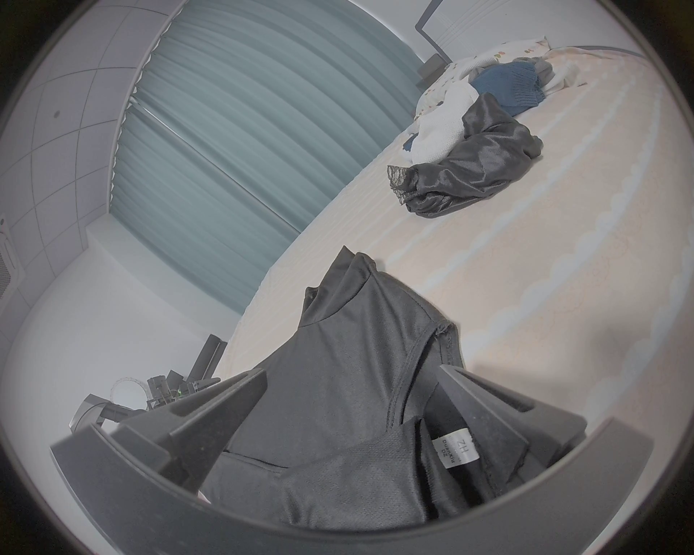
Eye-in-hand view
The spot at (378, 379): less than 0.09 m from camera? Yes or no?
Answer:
No.
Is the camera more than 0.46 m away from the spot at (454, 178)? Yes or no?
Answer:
No.
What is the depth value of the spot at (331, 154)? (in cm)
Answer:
123.5 cm.
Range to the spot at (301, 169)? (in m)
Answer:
1.297 m.
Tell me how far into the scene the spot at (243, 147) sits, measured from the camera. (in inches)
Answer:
46.1 in.
